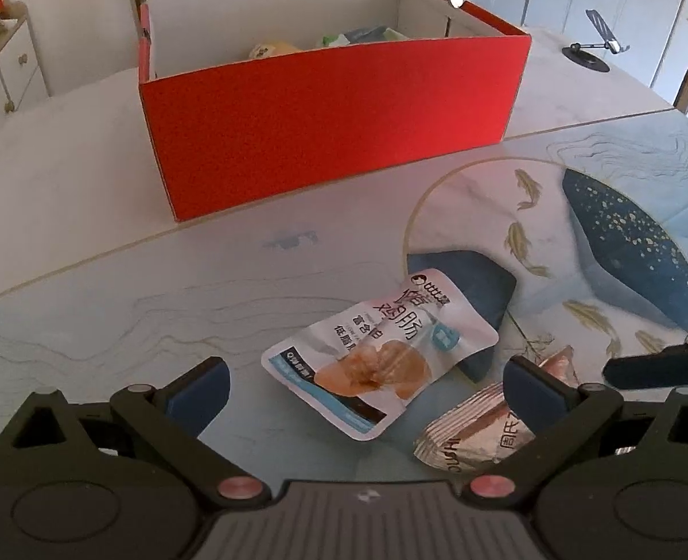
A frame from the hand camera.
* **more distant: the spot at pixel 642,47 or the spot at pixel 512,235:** The spot at pixel 642,47
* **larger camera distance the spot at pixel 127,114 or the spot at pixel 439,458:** The spot at pixel 127,114
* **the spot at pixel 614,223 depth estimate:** 0.298m
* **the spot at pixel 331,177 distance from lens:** 0.307m
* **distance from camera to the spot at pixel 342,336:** 0.225m
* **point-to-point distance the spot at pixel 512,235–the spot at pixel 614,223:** 0.103m
